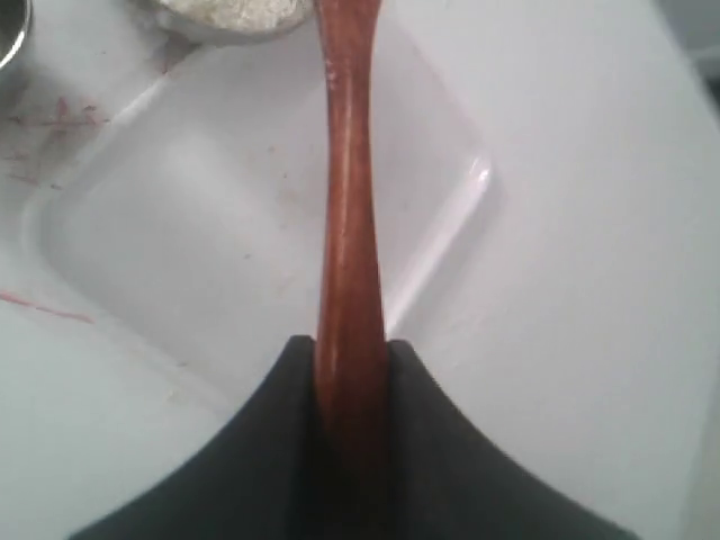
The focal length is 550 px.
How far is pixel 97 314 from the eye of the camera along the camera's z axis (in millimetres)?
266

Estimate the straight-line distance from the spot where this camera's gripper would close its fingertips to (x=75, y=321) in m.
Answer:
0.192

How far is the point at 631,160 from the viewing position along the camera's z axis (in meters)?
0.564

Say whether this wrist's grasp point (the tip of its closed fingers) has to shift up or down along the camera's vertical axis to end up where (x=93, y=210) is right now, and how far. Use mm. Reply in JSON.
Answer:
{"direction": "up", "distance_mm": 48}

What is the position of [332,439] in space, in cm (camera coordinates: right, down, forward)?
(-0.4, 3.4, 9.6)

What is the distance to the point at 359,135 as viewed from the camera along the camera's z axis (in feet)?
0.353

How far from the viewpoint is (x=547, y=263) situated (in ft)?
1.519

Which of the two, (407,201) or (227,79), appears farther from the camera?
(407,201)

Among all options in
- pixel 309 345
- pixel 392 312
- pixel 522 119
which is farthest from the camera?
pixel 522 119

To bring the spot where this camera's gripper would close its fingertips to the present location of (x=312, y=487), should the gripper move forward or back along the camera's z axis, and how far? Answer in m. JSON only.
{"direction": "back", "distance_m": 0.026}

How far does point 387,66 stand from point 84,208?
22.1 cm

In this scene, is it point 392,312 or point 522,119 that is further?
point 522,119

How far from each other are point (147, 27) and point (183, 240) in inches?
4.41

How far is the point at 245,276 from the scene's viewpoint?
12.19 inches

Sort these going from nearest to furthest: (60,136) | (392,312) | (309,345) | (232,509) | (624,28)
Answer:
1. (232,509)
2. (309,345)
3. (60,136)
4. (392,312)
5. (624,28)

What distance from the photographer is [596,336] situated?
485 mm

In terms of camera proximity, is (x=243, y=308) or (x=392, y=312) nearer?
(x=243, y=308)

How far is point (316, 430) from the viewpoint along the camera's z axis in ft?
0.312

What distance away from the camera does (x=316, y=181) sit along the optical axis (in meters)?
0.343

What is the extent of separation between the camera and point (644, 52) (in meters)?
0.613

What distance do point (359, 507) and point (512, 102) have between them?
426 millimetres

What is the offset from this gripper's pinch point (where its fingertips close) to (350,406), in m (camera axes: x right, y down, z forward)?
(-0.001, -0.004, -0.023)

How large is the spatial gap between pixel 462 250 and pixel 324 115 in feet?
0.469

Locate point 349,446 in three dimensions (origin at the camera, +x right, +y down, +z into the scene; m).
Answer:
(-0.002, 0.035, 0.096)

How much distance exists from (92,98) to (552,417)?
38.7cm

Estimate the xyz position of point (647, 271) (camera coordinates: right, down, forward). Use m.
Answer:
(0.282, 0.027, 0.546)

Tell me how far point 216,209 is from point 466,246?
19.2 cm
